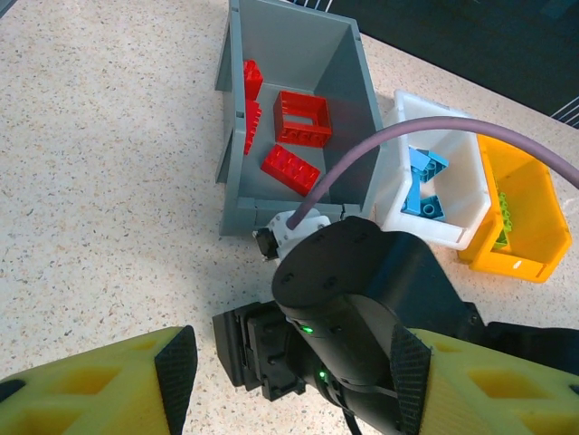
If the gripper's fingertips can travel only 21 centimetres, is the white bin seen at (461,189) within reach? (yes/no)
No
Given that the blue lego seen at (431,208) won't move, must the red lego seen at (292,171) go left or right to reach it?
Right
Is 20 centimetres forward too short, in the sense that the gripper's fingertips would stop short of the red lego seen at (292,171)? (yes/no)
Yes
